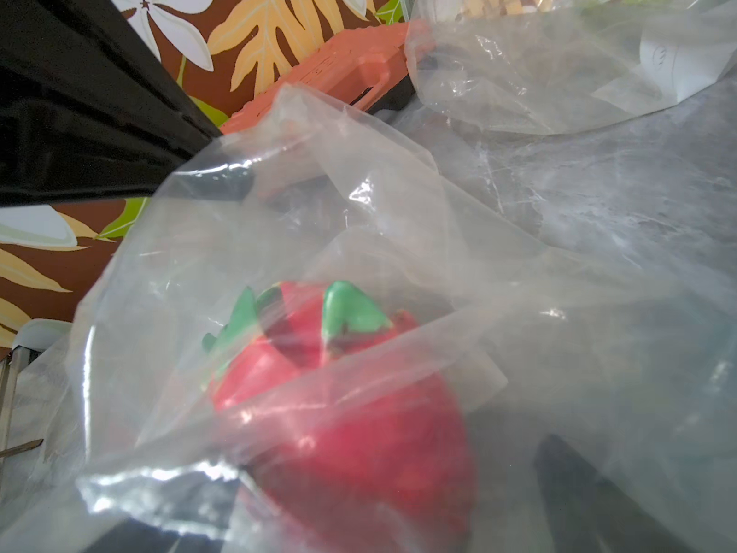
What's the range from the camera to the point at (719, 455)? 11.2 centimetres.
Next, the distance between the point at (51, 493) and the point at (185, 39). 43.3 centimetres.
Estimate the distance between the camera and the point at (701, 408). 12.1 centimetres.
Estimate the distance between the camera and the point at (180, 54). 38.3 centimetres.
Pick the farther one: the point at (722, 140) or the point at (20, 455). The point at (20, 455).
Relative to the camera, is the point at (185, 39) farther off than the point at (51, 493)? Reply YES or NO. YES.
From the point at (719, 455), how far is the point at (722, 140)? 18.4 centimetres.
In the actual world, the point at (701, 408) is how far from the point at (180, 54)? 53.7 centimetres.
